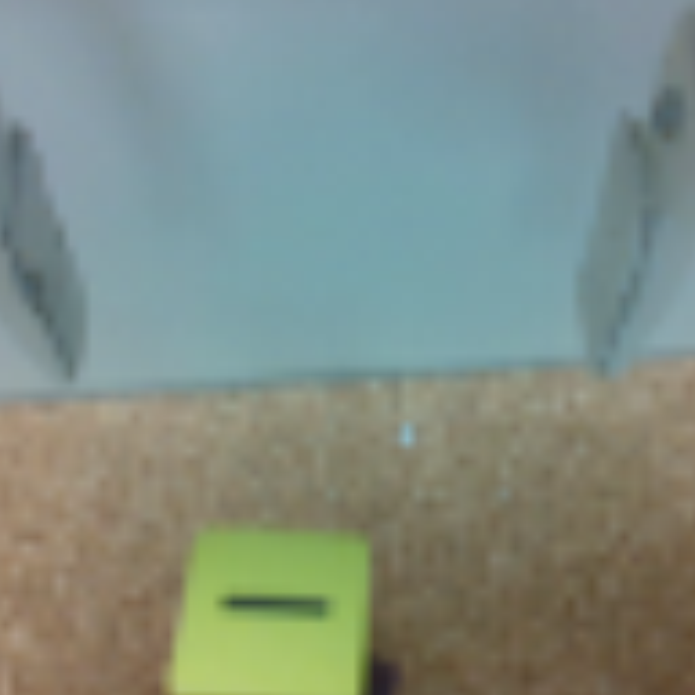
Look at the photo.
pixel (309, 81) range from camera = 25.3 cm
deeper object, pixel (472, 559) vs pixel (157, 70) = pixel (472, 559)
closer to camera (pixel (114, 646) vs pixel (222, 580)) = pixel (222, 580)
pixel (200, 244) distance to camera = 28.9 cm
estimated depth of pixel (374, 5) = 24.0 cm
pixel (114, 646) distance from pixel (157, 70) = 13.8 cm
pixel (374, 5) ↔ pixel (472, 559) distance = 14.3 cm
